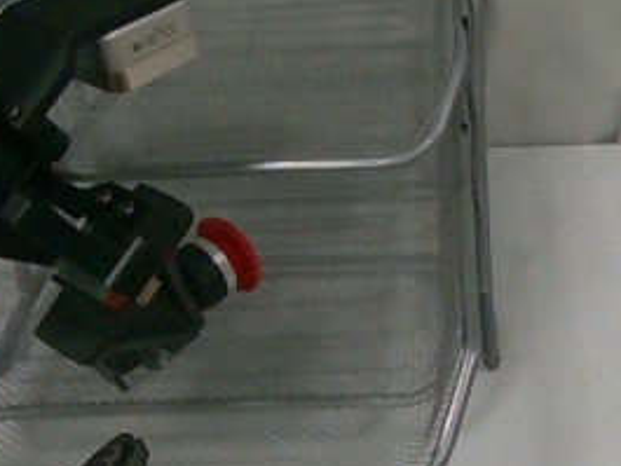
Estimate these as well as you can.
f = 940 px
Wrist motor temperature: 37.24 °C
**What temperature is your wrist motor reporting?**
37.24 °C

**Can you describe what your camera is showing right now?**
A black mechanical arm or gripper reaches in from the left, over shelves of silvery metal mesh with rounded rims. A round red part with a pale band behind it sticks out from the black mechanism. To the right of the shelves there is a plain, pale floor or wall area.

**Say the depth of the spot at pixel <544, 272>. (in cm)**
57.2

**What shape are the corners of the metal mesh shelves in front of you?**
The corners are rounded.

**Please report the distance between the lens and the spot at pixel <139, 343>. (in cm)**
36.1

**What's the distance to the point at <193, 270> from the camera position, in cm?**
38.1

